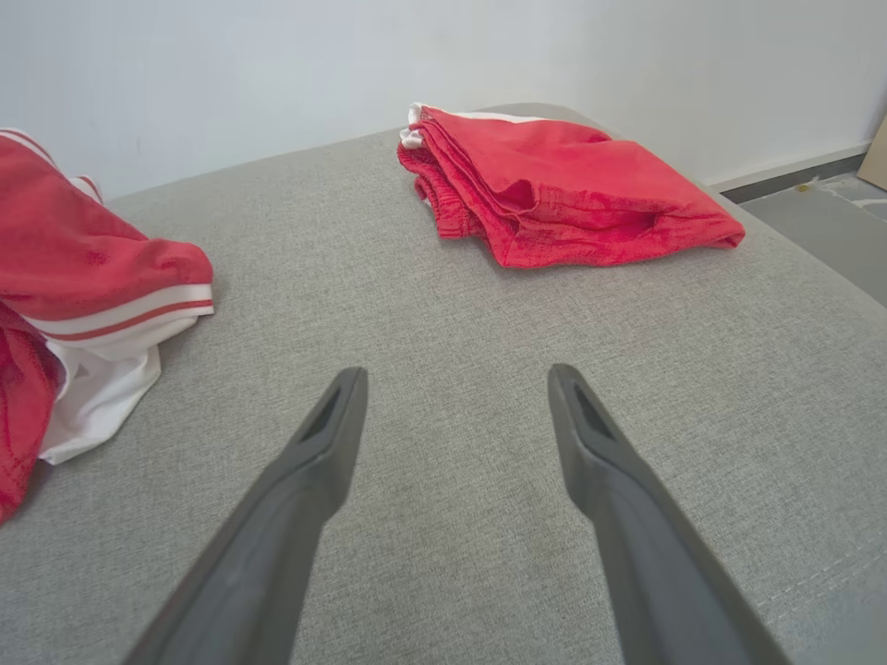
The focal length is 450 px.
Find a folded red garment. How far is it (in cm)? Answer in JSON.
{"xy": [565, 194], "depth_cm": 24.0}
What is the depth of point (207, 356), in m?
0.231
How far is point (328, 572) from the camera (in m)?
0.169
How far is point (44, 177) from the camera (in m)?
0.194
